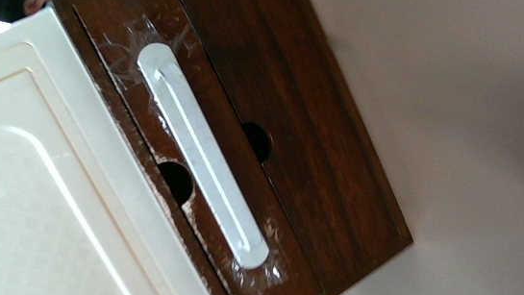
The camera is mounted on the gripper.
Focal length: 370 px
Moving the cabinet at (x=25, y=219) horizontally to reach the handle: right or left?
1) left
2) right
2) right
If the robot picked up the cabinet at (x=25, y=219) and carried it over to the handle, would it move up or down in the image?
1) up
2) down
1) up
